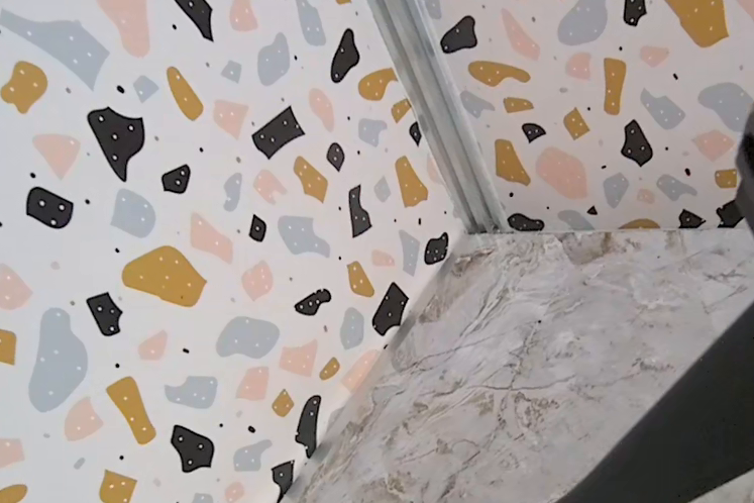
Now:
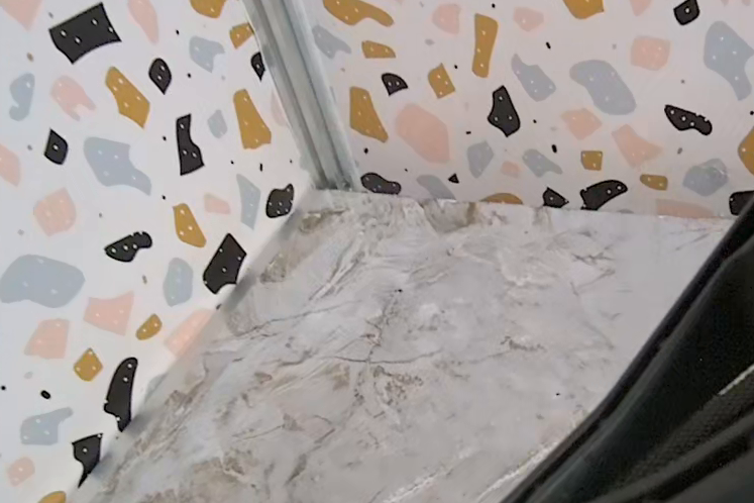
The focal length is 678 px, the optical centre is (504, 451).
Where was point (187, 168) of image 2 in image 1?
[358, 230]
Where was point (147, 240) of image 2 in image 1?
[327, 296]
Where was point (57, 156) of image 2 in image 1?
[258, 235]
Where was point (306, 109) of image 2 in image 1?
[457, 165]
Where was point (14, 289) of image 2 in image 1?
[228, 345]
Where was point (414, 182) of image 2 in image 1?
[555, 218]
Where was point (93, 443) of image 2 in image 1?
[287, 469]
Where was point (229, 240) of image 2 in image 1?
[393, 288]
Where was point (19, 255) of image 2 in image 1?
[232, 317]
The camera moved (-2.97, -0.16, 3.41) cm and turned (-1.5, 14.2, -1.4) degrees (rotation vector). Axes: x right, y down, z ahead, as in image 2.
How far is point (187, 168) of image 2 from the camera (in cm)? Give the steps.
Match in image 1: (358, 230)
Lens distortion: small, but non-square pixels can throw off triangulation
Estimated depth ≈ 57.6 cm
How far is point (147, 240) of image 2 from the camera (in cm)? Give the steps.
Match in image 1: (327, 296)
Lens distortion: small, but non-square pixels can throw off triangulation
Estimated depth ≈ 55.3 cm
